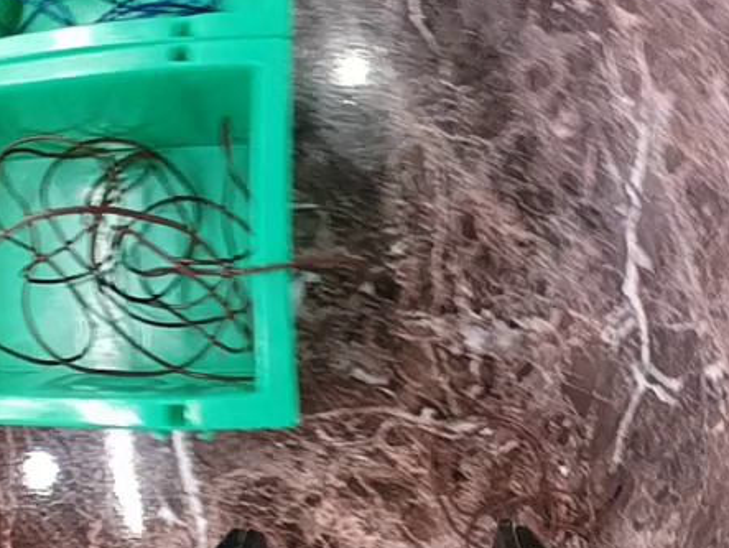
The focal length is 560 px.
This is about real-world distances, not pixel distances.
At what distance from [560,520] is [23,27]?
0.36m

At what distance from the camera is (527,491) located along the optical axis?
239 millimetres

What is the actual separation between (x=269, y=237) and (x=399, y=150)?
10.8cm

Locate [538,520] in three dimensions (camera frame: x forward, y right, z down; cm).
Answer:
(23.8, 8.1, 11.5)

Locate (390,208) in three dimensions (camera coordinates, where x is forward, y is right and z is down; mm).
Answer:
(246, 12, -29)

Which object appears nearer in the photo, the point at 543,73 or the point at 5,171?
the point at 5,171

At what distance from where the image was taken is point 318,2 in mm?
254

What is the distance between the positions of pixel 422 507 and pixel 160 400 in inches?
5.27

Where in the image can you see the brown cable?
(112, 252)

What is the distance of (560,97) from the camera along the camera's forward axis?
0.854 feet

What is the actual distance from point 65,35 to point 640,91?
271 mm

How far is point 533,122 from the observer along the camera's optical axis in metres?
0.26

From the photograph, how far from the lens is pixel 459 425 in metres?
0.24

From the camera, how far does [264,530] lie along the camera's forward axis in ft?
0.74

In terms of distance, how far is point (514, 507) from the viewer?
0.779ft

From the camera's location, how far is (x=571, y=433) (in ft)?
0.80

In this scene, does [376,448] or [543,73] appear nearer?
[376,448]

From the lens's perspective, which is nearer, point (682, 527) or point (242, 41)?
point (242, 41)
